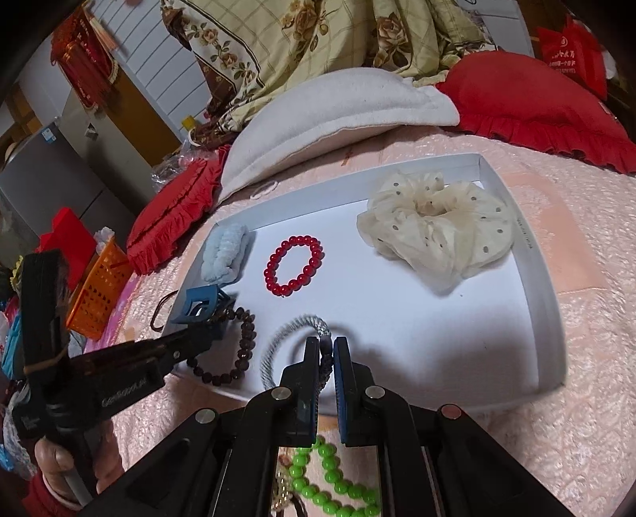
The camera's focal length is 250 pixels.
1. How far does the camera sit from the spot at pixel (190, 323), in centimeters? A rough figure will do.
Around 22cm.
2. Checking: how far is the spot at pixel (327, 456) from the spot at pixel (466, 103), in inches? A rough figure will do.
Around 17in.
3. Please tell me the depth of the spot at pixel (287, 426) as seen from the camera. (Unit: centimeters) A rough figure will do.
Around 7cm.
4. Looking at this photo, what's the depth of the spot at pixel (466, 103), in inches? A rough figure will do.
Around 9in.
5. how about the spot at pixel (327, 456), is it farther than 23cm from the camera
No.
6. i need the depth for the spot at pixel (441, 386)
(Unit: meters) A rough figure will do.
Around 0.12m.
